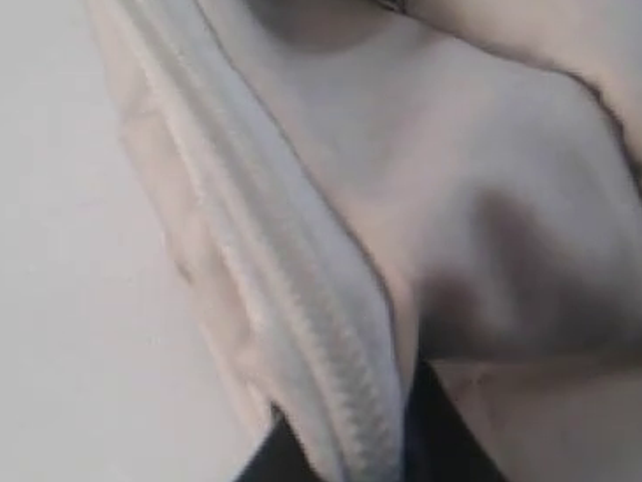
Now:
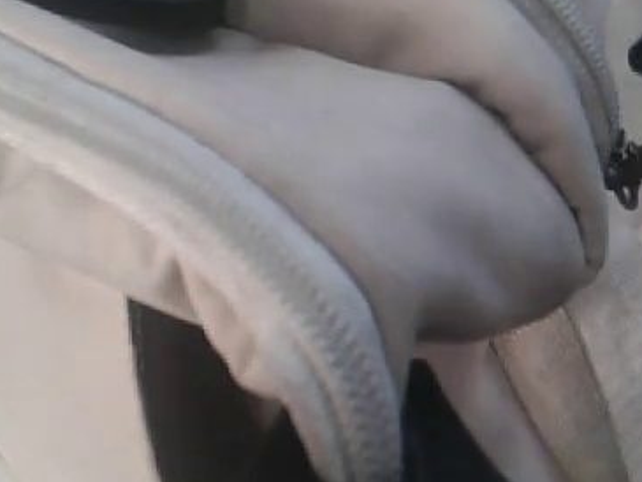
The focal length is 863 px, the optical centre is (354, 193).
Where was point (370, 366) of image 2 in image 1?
moved
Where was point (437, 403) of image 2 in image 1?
on the gripper
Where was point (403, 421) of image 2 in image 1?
on the gripper
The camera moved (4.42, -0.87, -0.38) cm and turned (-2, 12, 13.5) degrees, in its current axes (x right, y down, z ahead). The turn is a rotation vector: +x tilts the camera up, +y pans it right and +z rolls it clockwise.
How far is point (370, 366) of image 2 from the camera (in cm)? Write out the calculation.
Same point in image 1: it moved, so can't triangulate
Depth by eye ≈ 8.8 cm
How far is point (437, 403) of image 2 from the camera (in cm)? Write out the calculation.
Same point in image 1: it moves with the camera, so can't triangulate
Depth by eye ≈ 10.1 cm
